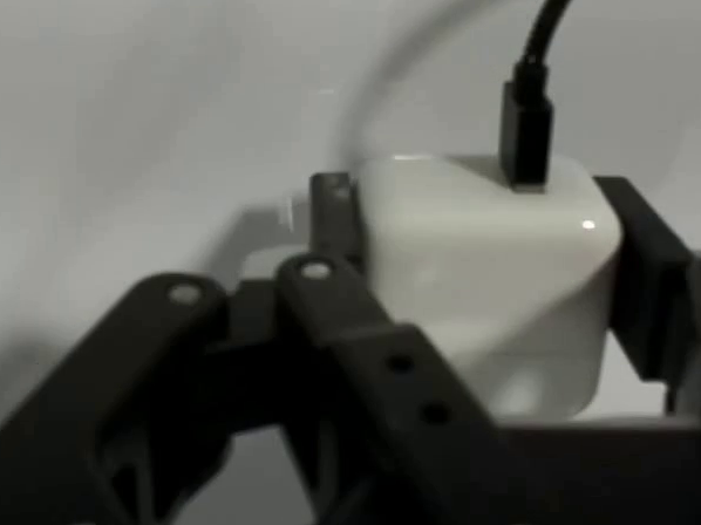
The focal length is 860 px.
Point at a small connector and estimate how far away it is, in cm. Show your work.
Position in the image: (525, 137)
Opposite edges: (522, 190), (530, 63)
Size in pixels = √((530 − 522)² + (190 − 63)²) = 127 px
Physical size ≈ 2.2 cm
Distance = focal length × physical size ÷ size in pixels = 860 × 2.2 ÷ 127 = 14.9 cm
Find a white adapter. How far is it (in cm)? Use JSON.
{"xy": [489, 254], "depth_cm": 14.2}
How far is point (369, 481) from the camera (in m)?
0.088
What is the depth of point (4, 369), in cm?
18.7
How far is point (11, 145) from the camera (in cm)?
17.7
